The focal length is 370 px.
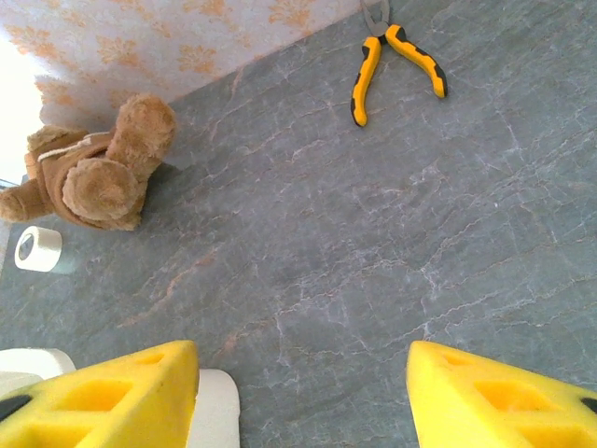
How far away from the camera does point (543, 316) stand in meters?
0.25

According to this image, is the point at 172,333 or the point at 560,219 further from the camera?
the point at 172,333

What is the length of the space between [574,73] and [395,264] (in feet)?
0.66

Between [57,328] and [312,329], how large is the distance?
0.42 m

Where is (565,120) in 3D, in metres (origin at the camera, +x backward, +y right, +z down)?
(-0.273, 0.199, -0.076)

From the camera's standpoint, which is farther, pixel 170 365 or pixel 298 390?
pixel 298 390

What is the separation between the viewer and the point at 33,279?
598mm

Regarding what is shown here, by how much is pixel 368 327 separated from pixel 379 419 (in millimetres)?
70

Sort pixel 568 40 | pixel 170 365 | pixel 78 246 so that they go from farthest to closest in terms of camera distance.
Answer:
pixel 78 246
pixel 568 40
pixel 170 365

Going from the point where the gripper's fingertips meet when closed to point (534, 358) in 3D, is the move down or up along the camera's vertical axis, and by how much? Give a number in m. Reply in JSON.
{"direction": "down", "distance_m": 0.058}

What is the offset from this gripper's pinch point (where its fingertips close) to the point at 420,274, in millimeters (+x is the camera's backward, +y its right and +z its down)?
(-203, 96, 9)

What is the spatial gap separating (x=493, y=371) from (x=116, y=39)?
50.9 cm

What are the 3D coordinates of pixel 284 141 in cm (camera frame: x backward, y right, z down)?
(-40.5, -1.9, -8.8)

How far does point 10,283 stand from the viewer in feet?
2.08

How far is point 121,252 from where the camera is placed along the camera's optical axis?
0.50 m

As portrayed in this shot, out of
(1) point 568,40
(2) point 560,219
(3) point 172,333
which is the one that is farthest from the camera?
(3) point 172,333

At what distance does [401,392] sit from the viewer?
0.28 metres

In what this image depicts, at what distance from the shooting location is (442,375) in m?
0.07

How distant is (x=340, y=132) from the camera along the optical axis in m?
0.37

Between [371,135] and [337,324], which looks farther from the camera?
[371,135]

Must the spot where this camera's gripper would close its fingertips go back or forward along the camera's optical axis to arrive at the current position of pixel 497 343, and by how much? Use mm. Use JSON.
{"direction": "forward", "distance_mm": 164}

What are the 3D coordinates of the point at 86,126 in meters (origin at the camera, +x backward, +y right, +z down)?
(-0.585, -0.350, -0.153)

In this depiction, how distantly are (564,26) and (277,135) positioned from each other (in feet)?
0.90

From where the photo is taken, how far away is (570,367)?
235 mm

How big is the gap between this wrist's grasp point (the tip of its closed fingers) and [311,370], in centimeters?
24.7

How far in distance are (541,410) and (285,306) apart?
11.68 inches

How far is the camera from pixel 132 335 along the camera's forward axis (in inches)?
17.52
